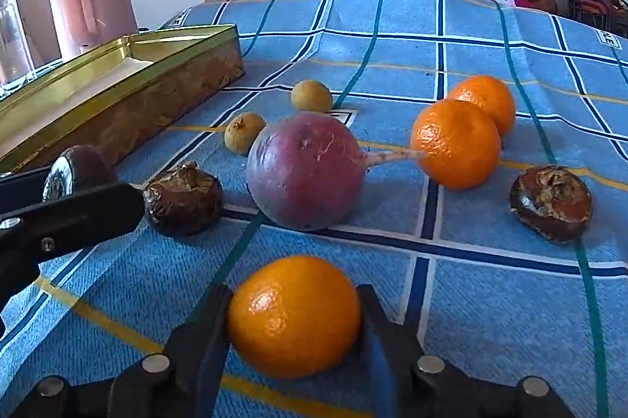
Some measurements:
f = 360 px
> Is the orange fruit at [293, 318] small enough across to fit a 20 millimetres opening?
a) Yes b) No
b
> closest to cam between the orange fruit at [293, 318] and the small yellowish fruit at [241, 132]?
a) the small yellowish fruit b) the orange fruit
b
